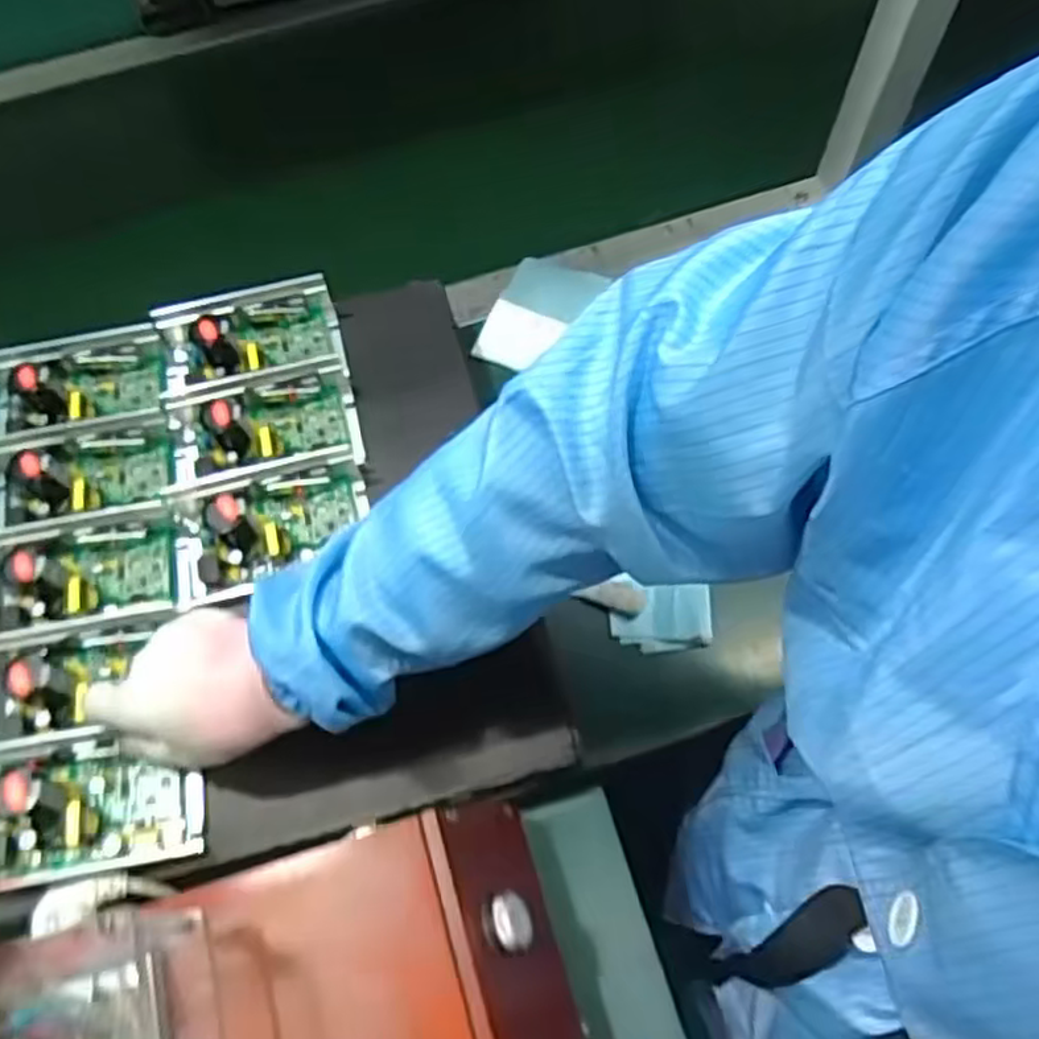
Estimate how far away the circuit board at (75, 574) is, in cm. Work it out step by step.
Endpoints: (0, 589), (175, 556)
Actual span: about 12.0 cm
Apparent span = sqrt((175 - 0)^2 + (589 - 556)^2) = 178 px
Focal length: about 850 px
Distance = focal length * actual span / apparent span = 850 * 12.0 / 178 = 57.3 cm
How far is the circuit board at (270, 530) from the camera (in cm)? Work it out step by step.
Endpoints: (175, 552), (368, 502)
Actual span: about 14.0 cm
Apparent span = sqrt((368 - 175)^2 + (552 - 502)^2) = 199 px
Distance = focal length * actual span / apparent span = 850 * 14.0 / 199 = 59.8 cm
